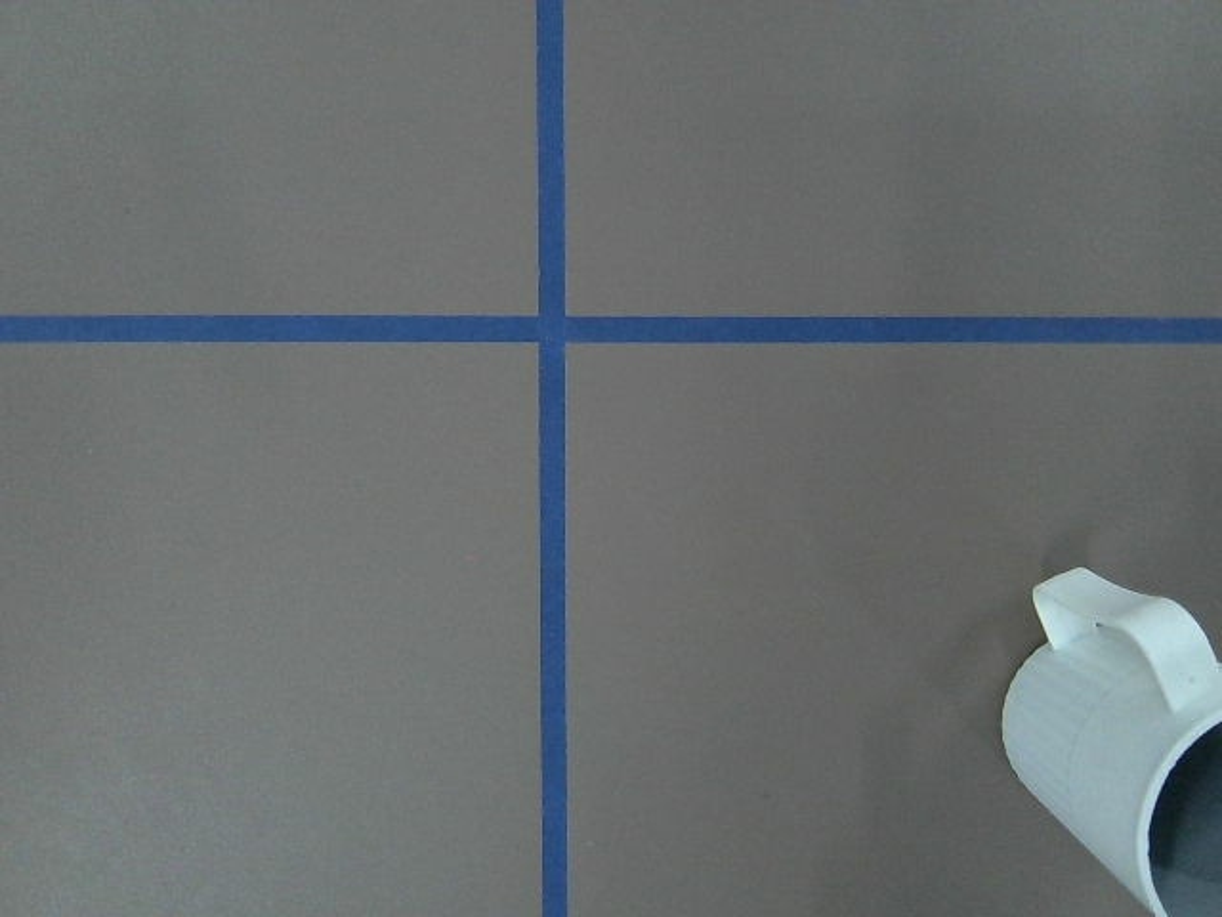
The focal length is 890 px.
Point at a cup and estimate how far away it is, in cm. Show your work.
Position in the image: (1117, 734)
Edges: (1111, 583), (1111, 874)
Size in the image = 874 - 583 = 291 px
Real size ≈ 9.2 cm
Distance = focal length * real size / size in the image = 890 * 9.2 / 291 = 28.1 cm
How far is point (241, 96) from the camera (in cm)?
32.9
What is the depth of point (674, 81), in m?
0.33
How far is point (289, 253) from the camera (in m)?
0.33
